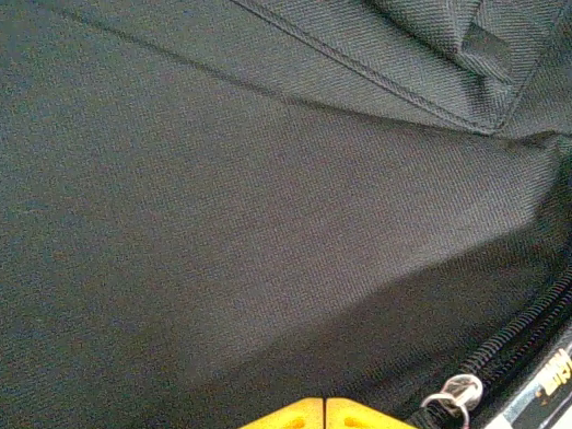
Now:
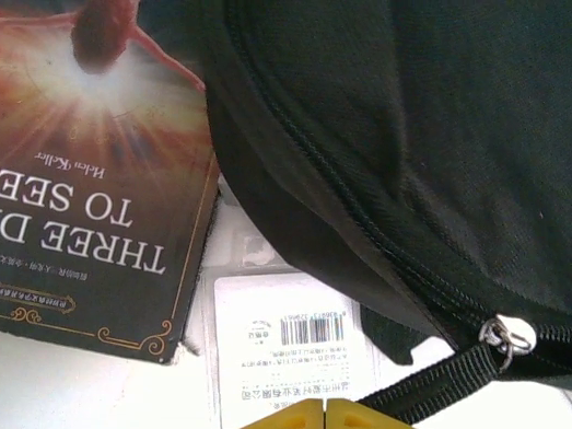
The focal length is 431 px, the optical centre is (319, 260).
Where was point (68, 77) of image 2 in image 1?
out of view
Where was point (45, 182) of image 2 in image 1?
out of view
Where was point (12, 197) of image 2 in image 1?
out of view
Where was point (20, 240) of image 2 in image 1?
out of view
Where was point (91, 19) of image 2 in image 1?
out of view
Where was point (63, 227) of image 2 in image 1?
out of view
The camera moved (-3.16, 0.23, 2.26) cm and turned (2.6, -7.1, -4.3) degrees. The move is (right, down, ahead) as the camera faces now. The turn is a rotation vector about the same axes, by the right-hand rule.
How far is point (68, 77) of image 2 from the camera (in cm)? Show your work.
Match in image 1: out of view, so can't triangulate
Estimated depth ≈ 21.5 cm
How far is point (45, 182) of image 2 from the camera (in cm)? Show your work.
Match in image 1: out of view, so can't triangulate
Estimated depth ≈ 21.0 cm
